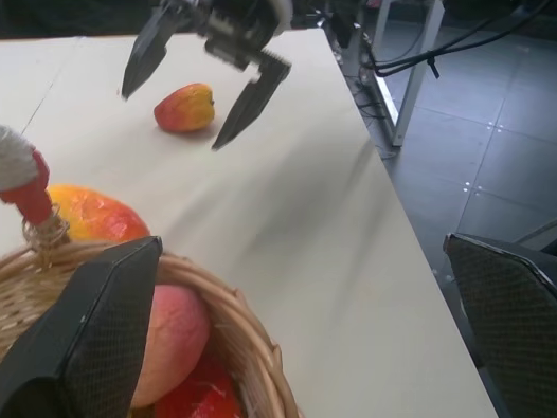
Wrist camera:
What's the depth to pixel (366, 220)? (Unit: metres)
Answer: Approx. 0.376 m
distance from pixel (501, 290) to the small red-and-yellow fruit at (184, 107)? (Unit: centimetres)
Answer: Approx. 41.7 cm
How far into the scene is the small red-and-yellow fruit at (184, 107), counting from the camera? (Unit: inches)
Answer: Approx. 17.8 in
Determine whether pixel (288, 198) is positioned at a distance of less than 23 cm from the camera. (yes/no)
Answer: No
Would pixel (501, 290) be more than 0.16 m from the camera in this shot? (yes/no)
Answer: No
